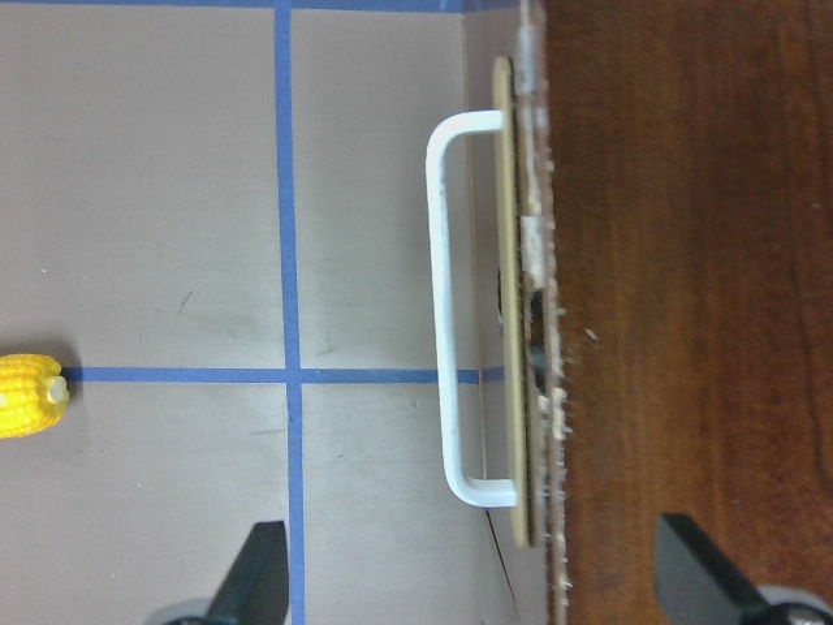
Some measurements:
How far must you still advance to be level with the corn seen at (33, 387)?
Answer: 20.4 centimetres
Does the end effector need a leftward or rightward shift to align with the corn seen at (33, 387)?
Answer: left
